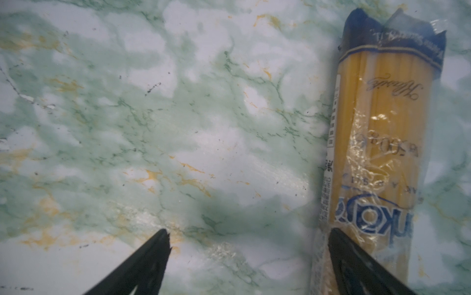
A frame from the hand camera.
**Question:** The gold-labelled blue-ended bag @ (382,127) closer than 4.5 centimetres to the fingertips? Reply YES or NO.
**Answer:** NO.

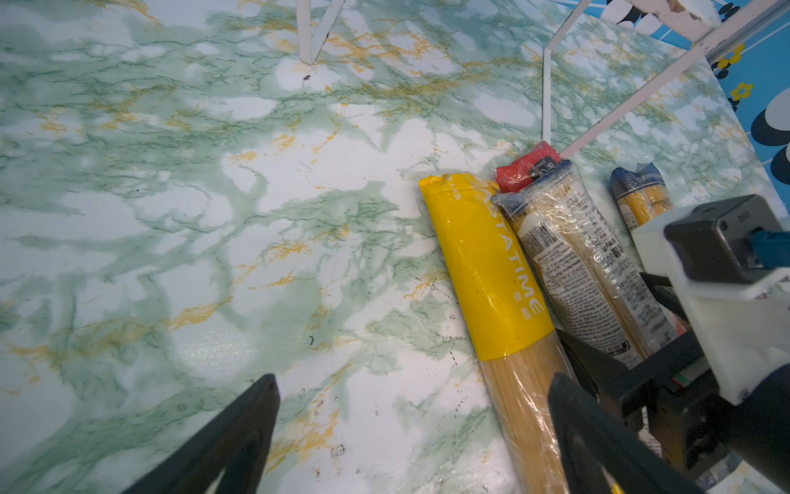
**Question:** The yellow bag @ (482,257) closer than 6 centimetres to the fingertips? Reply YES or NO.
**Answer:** NO.

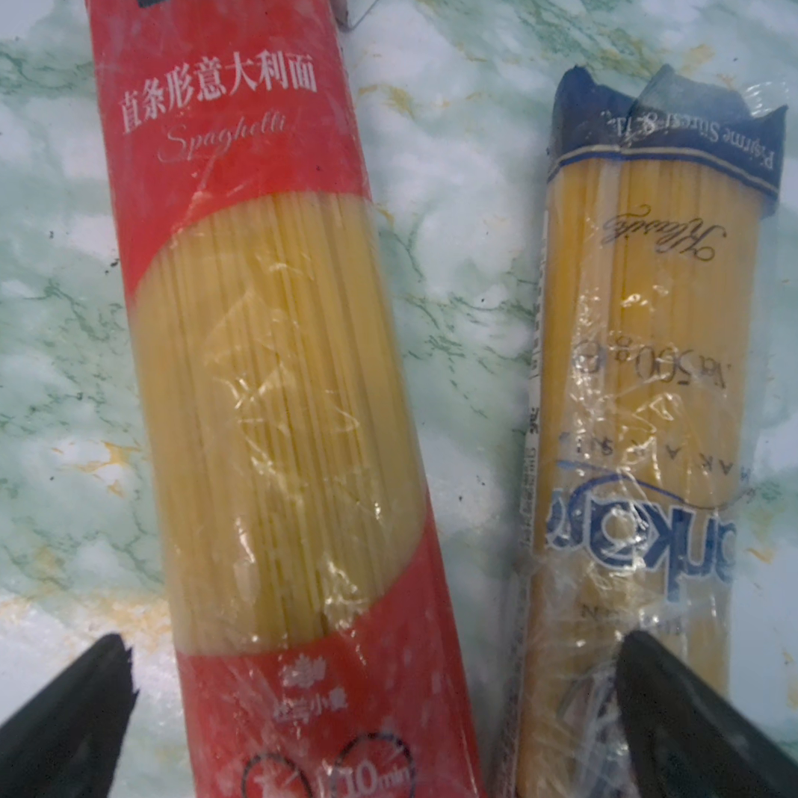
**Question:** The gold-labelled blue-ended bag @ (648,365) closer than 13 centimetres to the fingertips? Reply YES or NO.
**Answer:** YES.

